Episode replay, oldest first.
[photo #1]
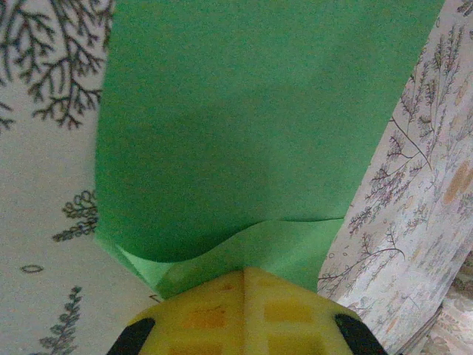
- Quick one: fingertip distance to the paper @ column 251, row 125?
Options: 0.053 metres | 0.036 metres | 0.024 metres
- 0.053 metres
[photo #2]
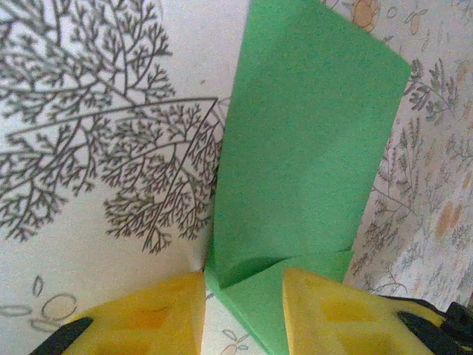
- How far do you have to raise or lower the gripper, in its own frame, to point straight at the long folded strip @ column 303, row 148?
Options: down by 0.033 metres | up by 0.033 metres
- up by 0.033 metres
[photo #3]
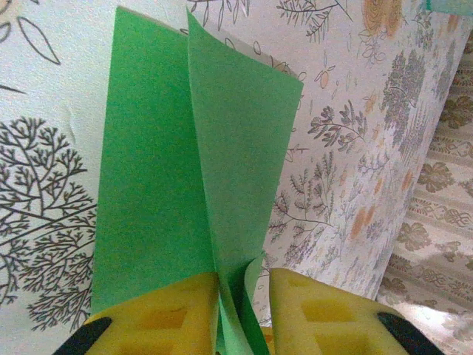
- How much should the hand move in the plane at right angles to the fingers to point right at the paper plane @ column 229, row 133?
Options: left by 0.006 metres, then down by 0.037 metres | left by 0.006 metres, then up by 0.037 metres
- left by 0.006 metres, then up by 0.037 metres
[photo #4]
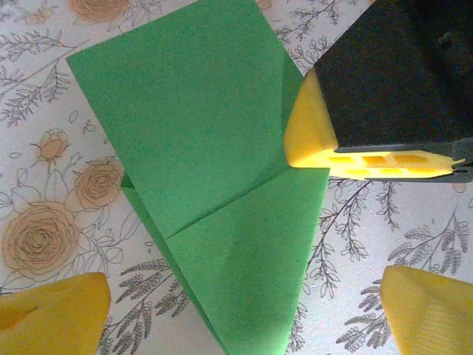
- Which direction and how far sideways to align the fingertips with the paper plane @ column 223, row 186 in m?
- Left by 0.009 metres.
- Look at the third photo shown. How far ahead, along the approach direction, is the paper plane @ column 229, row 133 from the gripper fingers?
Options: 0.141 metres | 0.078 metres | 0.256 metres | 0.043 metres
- 0.043 metres
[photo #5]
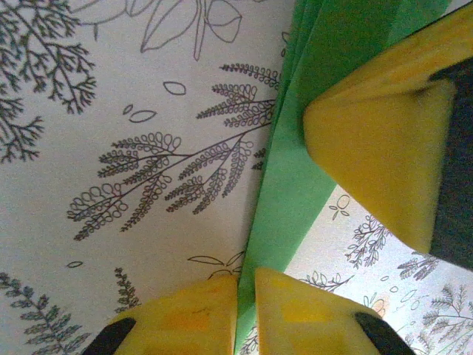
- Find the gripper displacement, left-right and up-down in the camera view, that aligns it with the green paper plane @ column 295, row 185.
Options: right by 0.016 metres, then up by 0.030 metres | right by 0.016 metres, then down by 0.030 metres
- right by 0.016 metres, then up by 0.030 metres
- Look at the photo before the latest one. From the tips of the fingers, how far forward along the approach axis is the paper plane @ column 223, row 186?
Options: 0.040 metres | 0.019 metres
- 0.040 metres
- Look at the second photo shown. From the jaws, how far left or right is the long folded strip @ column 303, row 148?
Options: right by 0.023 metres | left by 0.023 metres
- right by 0.023 metres
